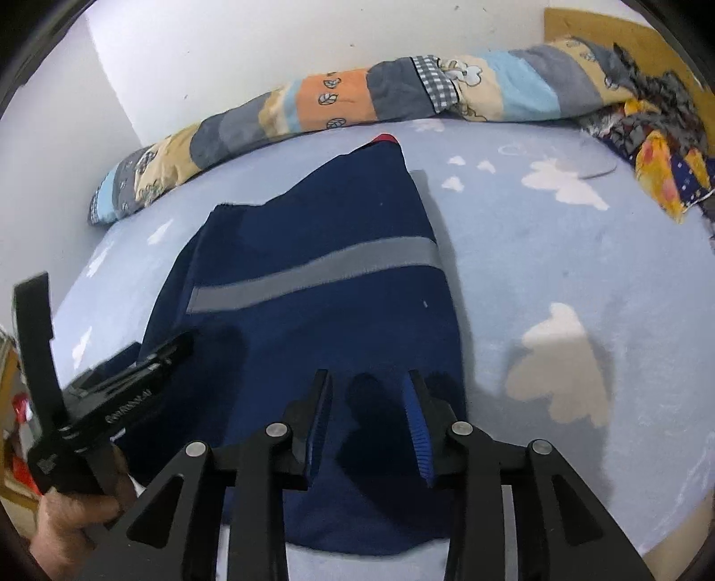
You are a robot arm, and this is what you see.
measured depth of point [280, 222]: 8.9 in
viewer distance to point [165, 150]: 20.5 in
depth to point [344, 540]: 4.0 in
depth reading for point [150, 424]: 5.7 in
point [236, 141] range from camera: 19.9 in
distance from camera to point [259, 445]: 2.6 in
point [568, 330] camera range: 6.4 in
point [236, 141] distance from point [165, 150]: 10.3 in
